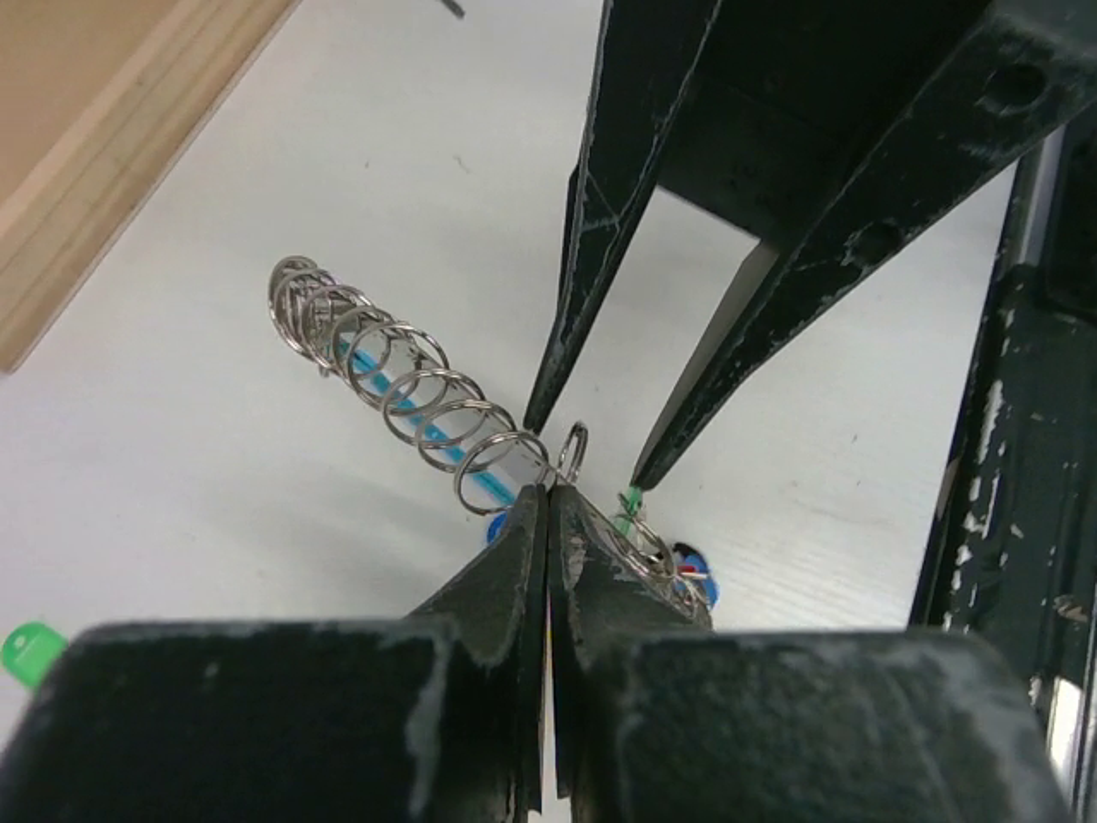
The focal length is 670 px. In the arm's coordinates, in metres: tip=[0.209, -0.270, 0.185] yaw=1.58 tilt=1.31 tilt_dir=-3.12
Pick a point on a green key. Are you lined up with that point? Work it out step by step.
Green key: pixel (31, 647)
Going straight down, the gripper lands at: (579, 608)
Gap right in the picture ≈ -0.249 m
Gap up in the picture ≈ -0.014 m
Picture right, in the arm's axes = (cos(yaw), sin(yaw)) = (cos(1.58), sin(1.58)) = (-0.009, 1.000)
Picture up, in the arm's axes = (-sin(yaw), cos(yaw)) = (-1.000, -0.009)
Move = gap right * picture right + gap up * picture up = -0.249 * (-0.009, 1.000) + (-0.014) * (-1.000, -0.009) = (0.016, -0.249) m
Target = tip + move = (0.209, -0.270) + (0.016, -0.249) = (0.225, -0.519) m
Distance to move = sqrt(0.016^2 + (-0.249)^2) = 0.250 m
Lined up (within 0.02 m)? 0.250 >= 0.02, so no
